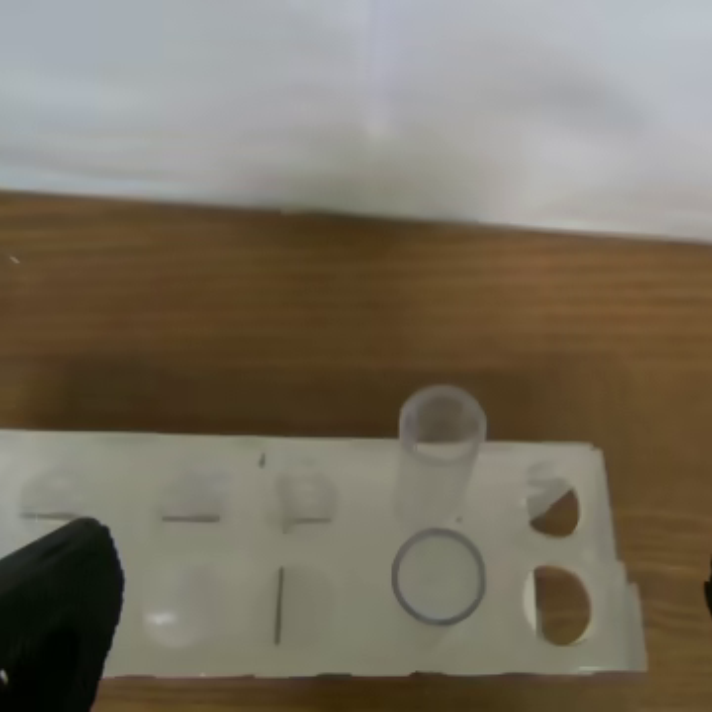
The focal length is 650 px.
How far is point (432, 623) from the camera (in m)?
0.15
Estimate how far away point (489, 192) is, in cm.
29.4
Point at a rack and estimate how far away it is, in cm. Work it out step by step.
Location: (238, 554)
Edges: (214, 676), (219, 438)
Span in pixels = √((219 - 214)² + (676 - 438)²) = 238 px
Real span ≈ 5.5 cm
Depth = focal length · real span / span in pixels = 650 · 5.5 / 238 = 15.0 cm
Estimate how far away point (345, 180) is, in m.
0.29
